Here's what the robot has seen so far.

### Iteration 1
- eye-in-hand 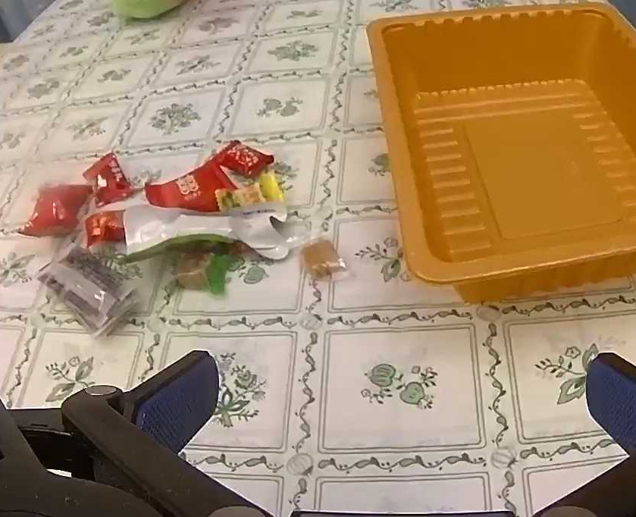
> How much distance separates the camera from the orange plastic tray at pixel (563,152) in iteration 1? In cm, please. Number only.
38.9

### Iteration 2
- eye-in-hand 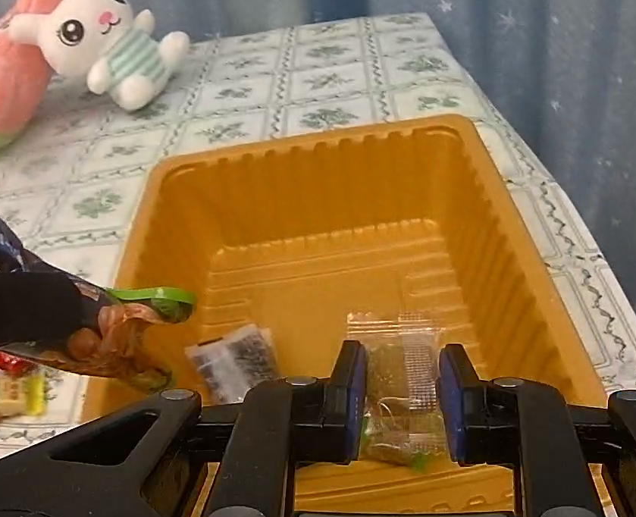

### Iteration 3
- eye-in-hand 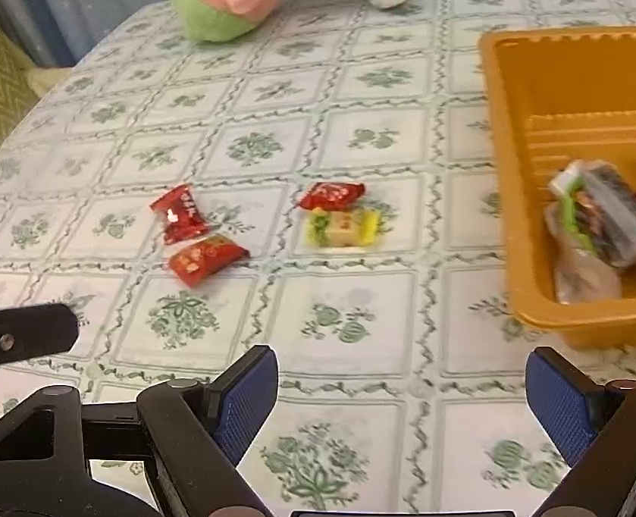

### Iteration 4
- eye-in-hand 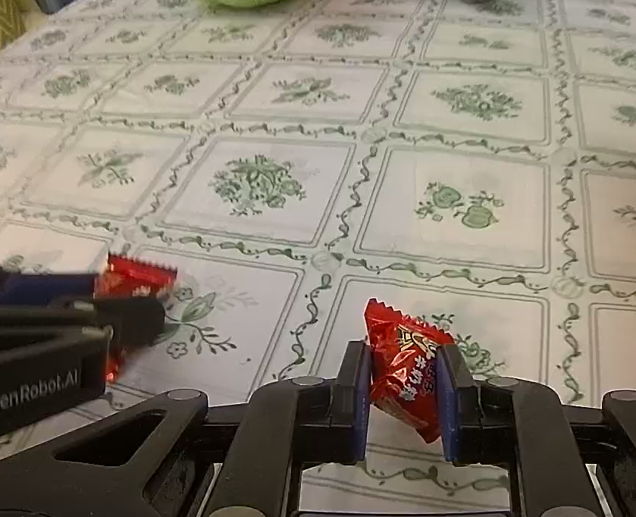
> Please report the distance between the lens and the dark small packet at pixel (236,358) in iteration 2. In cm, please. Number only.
29.1
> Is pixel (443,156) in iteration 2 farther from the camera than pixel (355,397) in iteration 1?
yes
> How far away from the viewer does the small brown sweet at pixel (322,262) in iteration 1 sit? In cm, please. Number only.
34.9
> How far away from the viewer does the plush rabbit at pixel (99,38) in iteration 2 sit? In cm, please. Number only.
54.2
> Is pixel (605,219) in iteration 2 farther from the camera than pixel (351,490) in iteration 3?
yes
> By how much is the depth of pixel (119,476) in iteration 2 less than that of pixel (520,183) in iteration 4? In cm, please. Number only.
19.0
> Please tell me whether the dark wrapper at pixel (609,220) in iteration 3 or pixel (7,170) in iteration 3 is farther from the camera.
pixel (7,170) in iteration 3
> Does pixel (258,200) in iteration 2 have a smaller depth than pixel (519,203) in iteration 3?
no
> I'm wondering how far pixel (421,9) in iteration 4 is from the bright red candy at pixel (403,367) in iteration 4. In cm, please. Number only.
37.2
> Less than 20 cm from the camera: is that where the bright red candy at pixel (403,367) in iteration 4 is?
yes
